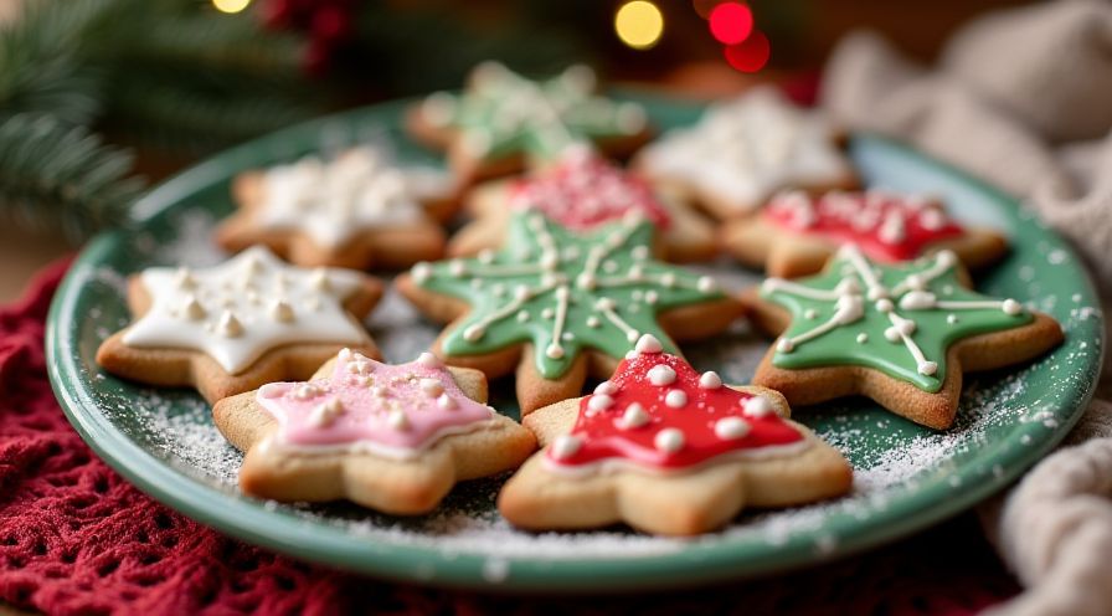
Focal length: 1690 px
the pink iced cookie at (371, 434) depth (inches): 15.6
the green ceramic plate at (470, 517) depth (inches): 15.7
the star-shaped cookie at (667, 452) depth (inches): 15.1
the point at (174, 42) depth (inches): 22.5
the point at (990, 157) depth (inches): 21.0
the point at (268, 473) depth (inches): 15.3
